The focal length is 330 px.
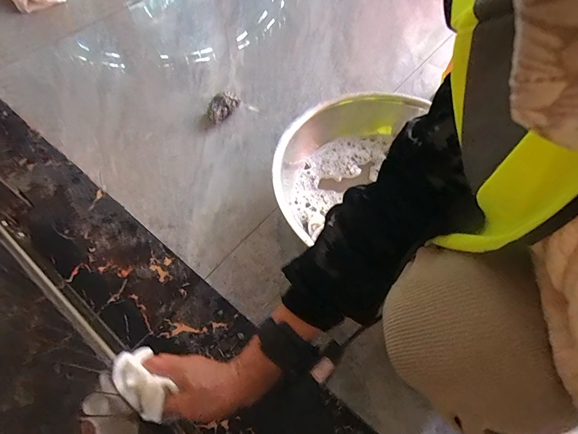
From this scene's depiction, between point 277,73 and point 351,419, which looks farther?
point 277,73

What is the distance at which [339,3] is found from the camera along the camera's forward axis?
40.94 inches

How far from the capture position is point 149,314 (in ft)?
1.782

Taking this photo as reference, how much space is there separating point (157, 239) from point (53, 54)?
0.649 meters

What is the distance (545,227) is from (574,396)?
110mm

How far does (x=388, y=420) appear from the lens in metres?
0.471

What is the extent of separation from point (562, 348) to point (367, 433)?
1.160 ft

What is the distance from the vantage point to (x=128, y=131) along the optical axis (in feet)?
2.454

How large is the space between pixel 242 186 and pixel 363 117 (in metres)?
0.269

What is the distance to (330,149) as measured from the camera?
0.687 metres

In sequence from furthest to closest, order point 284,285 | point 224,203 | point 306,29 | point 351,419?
point 306,29 > point 224,203 > point 284,285 > point 351,419

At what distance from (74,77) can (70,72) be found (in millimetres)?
25

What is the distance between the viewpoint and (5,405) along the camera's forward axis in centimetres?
50.5

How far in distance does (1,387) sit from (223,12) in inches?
40.51

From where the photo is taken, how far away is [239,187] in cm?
67.6

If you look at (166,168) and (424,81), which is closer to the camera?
(166,168)

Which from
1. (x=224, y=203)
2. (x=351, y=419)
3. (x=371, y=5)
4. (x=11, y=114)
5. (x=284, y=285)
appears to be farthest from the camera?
(x=371, y=5)

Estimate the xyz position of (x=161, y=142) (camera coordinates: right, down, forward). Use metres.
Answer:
(-0.281, -0.164, 0.731)

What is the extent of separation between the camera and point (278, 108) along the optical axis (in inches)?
30.87

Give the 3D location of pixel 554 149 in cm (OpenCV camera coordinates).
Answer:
(12.2, -3.1, 15.2)

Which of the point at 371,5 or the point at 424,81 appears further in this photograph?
the point at 371,5

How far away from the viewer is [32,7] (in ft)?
3.118

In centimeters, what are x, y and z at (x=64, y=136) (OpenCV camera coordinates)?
(-50.6, -18.2, 74.8)
